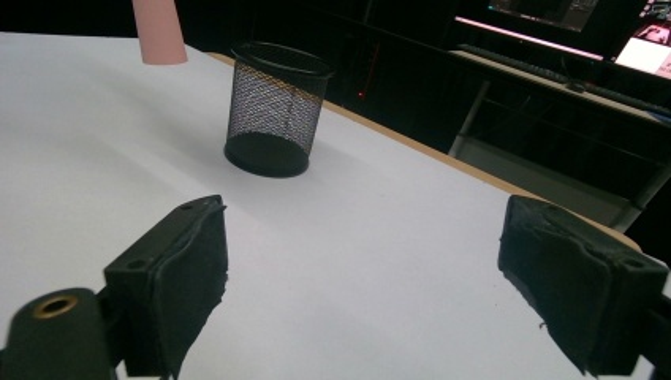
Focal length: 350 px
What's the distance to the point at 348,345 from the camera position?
around 183mm
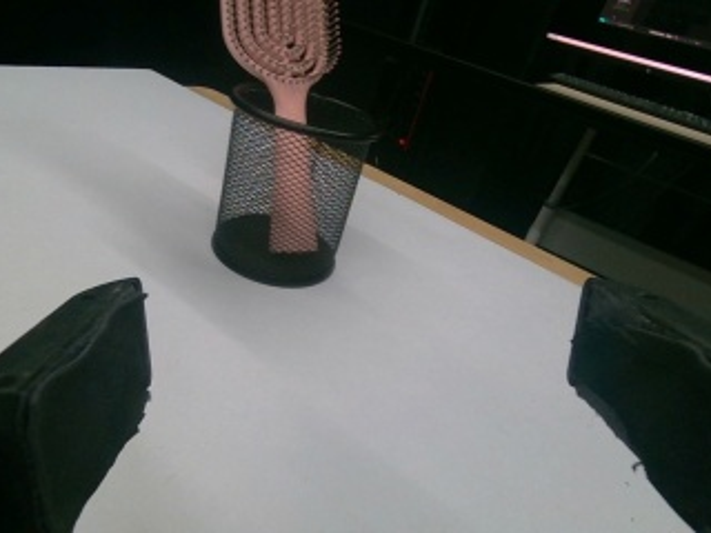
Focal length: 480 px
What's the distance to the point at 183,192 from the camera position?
around 359mm
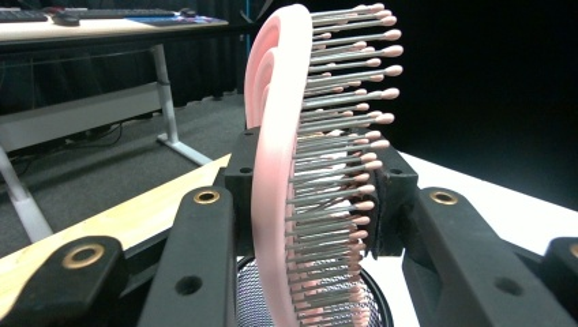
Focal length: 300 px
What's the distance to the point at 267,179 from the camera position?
around 75mm
